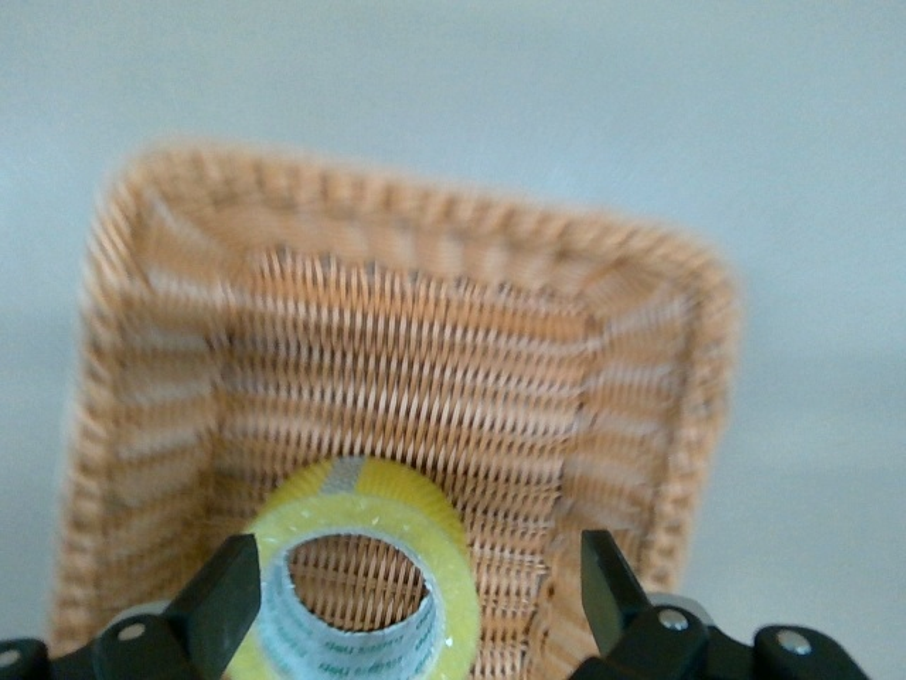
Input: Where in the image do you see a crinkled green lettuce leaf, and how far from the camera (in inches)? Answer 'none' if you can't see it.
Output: none
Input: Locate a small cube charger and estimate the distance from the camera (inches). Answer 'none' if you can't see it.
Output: none
